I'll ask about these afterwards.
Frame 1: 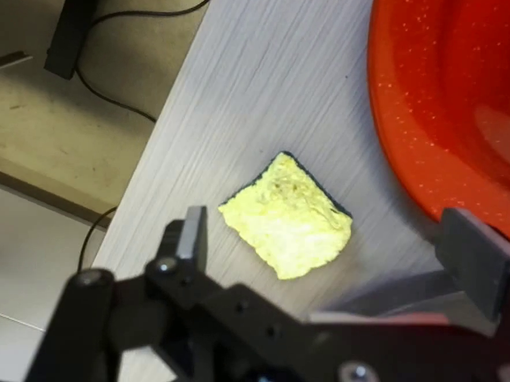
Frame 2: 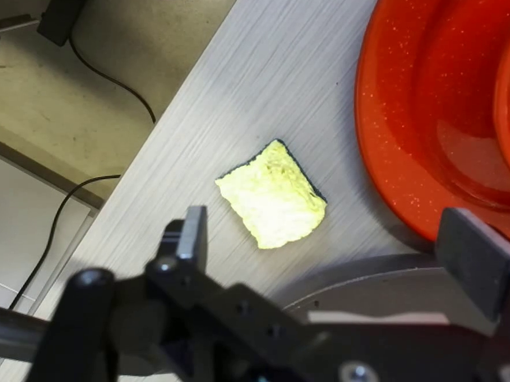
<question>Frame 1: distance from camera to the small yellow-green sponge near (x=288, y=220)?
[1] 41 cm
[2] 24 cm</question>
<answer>2</answer>
